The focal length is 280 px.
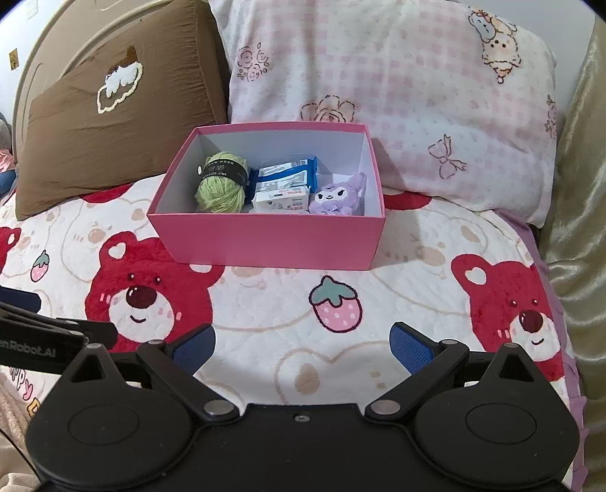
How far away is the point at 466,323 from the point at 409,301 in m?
0.079

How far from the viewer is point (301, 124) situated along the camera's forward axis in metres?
0.362

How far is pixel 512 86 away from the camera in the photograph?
0.271m

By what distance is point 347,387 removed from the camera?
0.264m

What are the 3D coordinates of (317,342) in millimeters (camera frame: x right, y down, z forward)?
(18, 85, 293)

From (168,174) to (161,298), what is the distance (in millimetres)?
156

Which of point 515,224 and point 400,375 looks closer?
point 400,375

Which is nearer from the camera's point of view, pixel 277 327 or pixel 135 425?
pixel 135 425

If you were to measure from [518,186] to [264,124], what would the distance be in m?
0.409

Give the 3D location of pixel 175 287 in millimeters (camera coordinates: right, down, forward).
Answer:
(-157, 32, 330)

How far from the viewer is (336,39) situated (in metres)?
0.306

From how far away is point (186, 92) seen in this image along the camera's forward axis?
371mm

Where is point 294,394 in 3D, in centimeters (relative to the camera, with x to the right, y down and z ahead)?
(-0.6, 13.1, 25.8)

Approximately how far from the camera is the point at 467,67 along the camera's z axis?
281 mm

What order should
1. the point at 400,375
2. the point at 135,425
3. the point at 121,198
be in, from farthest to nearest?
the point at 121,198 → the point at 400,375 → the point at 135,425

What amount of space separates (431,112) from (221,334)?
1.350 ft

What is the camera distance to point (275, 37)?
0.314 m

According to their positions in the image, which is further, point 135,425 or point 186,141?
point 186,141

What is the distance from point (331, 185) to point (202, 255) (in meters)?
0.196

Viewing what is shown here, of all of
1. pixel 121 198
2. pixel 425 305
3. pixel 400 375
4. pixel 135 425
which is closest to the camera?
pixel 135 425

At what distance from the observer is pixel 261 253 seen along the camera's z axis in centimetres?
32.2

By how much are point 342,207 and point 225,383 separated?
24.8 centimetres

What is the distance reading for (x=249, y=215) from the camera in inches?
10.58
